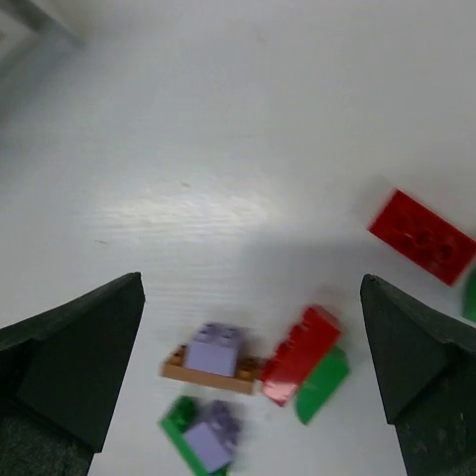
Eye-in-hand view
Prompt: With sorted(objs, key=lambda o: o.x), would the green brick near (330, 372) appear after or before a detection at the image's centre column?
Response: after

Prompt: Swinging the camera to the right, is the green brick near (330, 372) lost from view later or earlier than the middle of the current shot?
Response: later

